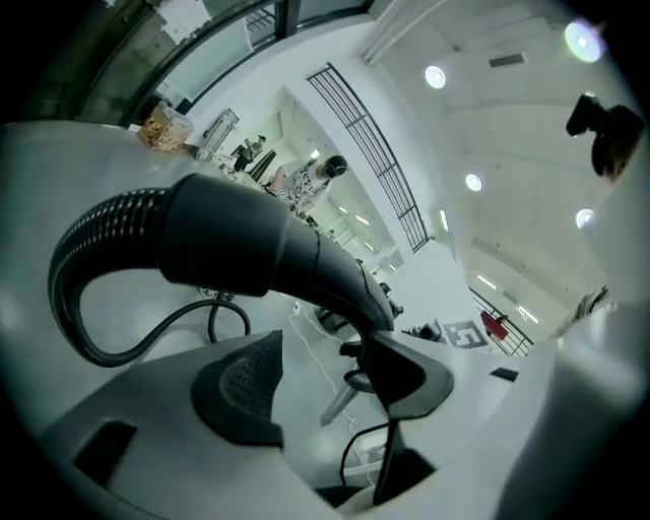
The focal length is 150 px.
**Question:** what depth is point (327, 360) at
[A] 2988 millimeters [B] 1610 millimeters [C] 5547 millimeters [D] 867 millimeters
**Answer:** B

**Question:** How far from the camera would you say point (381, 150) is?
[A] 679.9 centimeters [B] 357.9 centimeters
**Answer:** B

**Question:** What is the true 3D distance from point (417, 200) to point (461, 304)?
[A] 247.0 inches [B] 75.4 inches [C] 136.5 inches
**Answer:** C

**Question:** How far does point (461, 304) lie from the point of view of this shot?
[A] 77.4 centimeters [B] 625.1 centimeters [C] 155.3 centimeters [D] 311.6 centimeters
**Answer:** D

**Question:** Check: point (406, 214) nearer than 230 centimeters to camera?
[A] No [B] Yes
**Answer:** A

